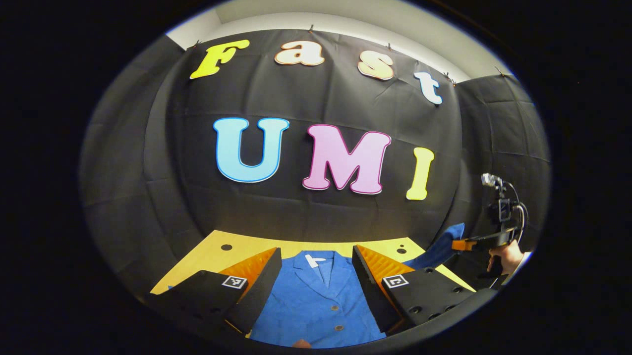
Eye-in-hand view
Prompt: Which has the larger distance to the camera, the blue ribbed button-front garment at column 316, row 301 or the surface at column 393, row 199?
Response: surface at column 393, row 199

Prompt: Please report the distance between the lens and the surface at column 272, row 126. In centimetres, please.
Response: 61.5

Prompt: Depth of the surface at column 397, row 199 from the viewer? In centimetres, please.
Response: 71.9

